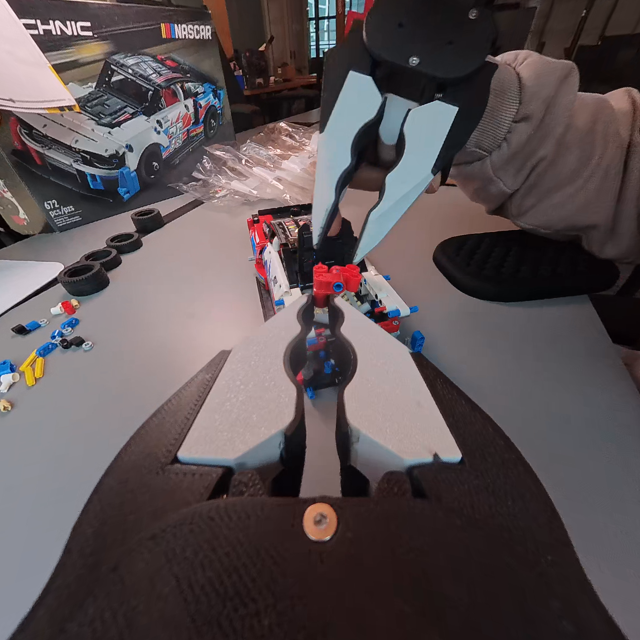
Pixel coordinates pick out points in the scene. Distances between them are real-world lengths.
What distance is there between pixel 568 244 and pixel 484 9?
11.21 inches

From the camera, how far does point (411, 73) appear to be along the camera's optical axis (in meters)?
0.167

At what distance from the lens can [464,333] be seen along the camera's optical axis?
267mm

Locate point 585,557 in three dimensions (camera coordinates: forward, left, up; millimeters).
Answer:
(142, -134, -120)

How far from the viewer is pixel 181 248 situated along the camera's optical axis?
0.414 m

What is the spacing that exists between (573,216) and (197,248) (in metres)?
0.443

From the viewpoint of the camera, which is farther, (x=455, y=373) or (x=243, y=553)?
(x=455, y=373)

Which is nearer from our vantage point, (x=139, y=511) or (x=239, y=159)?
(x=139, y=511)

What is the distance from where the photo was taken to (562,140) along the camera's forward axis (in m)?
0.253

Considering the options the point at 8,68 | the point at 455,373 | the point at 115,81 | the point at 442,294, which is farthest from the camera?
the point at 115,81

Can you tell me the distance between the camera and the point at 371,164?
22.0 cm

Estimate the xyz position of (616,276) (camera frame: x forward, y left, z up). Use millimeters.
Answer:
(302, -313, 45)

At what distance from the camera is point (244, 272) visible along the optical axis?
1.178 ft

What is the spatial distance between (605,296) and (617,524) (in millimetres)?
295

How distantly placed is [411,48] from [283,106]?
1455mm

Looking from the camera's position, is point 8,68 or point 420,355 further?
point 8,68

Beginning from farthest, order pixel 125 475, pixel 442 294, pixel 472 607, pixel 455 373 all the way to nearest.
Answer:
pixel 442 294 > pixel 455 373 > pixel 125 475 > pixel 472 607

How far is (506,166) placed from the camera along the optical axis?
0.872 ft

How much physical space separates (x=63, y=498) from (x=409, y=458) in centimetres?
21.8

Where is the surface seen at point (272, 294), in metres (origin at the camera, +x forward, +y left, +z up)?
(0.265, 0.043, 0.023)

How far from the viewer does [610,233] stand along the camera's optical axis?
0.289 metres

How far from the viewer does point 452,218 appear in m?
0.464

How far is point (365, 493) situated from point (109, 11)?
67.8cm
